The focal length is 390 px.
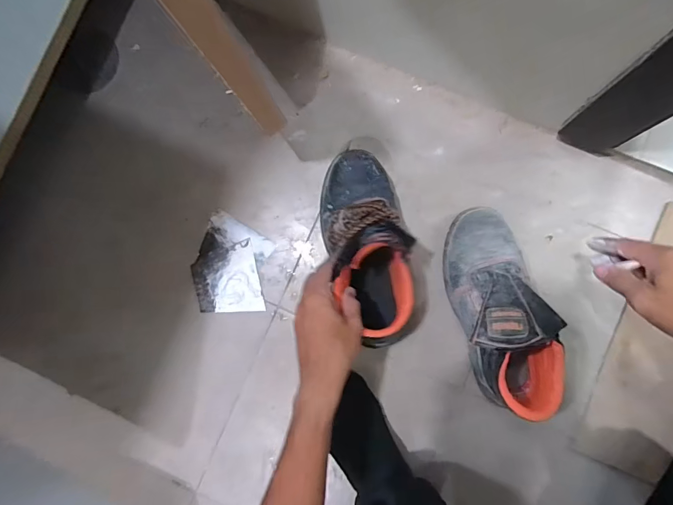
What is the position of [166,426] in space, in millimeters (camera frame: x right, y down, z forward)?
(-248, 256, 591)

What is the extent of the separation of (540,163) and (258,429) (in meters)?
0.58

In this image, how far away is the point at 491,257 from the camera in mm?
499

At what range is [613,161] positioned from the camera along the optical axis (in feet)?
1.77

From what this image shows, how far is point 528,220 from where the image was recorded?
1.825 ft

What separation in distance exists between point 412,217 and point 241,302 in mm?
286

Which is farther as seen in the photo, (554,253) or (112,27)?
(112,27)

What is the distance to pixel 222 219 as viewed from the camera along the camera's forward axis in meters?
0.60

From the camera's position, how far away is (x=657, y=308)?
32.0 cm

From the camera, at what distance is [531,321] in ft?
1.41

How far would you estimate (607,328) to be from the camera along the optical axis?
1.746 feet

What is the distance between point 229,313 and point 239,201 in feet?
0.56

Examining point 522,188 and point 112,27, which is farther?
point 112,27

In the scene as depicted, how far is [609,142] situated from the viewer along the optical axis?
51.0cm

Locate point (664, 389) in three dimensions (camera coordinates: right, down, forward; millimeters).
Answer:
(466, 195, 514)

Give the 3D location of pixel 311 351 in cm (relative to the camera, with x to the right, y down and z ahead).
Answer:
(-2.5, 10.1, 40.1)

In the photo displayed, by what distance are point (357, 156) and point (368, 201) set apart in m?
0.07

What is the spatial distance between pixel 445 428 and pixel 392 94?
0.51 metres

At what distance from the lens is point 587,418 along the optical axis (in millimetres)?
527

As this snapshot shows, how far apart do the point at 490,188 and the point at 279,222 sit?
32.7cm
